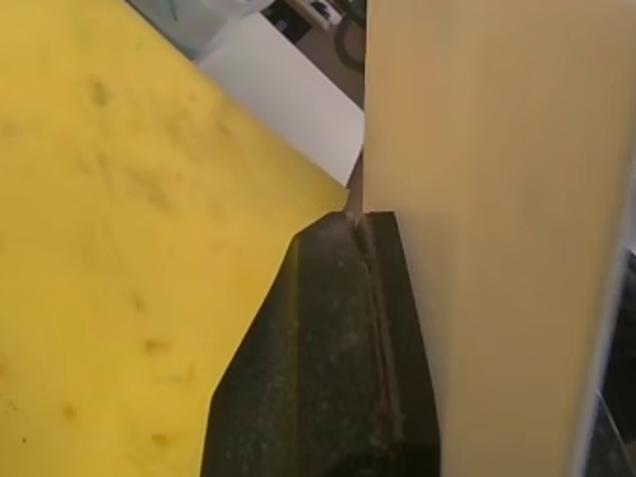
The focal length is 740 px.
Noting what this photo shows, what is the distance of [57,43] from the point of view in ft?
0.970

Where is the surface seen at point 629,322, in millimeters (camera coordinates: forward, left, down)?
(362, -151, 41)

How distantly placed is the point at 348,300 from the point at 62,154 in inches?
8.40

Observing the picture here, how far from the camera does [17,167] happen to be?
0.777ft

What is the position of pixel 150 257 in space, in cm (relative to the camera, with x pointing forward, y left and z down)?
(25.8, 5.8, 0.6)

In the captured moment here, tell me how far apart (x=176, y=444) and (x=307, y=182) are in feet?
0.633

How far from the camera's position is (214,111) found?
359mm

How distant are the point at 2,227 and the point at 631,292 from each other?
0.945ft

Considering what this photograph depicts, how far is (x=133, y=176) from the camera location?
27.9cm

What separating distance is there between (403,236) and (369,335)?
1.2 centimetres

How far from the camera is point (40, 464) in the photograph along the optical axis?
18.3 cm

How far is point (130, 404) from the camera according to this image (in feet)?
0.701

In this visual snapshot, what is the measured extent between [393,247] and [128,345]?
17.1cm

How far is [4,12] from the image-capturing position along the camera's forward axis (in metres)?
0.282

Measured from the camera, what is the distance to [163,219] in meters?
0.276

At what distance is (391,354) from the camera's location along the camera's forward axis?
0.205 feet

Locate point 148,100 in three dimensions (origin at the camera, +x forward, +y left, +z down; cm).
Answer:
(32.1, 7.4, -6.1)

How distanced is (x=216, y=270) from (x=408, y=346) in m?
0.223
